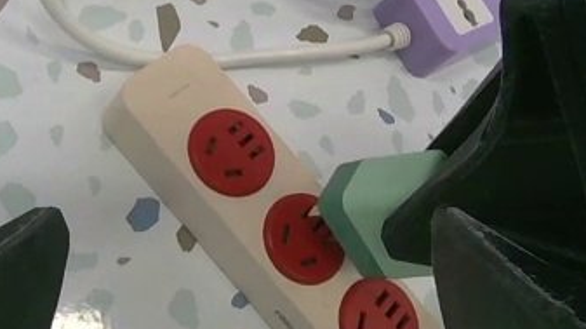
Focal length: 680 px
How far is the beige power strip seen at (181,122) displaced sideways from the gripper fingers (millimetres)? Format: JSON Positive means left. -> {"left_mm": 31}
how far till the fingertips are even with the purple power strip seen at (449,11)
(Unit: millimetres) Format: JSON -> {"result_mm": 199}
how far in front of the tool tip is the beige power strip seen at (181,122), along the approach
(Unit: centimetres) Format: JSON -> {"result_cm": 9.3}
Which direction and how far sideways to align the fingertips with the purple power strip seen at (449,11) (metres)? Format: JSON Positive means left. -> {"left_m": -0.098}
